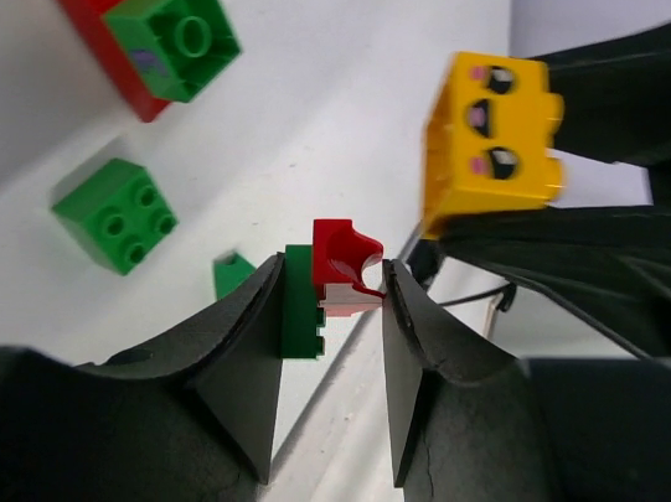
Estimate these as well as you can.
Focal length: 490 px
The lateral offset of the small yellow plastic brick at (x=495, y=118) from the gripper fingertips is 0.034 m right.
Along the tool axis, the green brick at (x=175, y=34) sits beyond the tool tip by 0.059 m.
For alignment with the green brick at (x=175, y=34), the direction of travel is left.
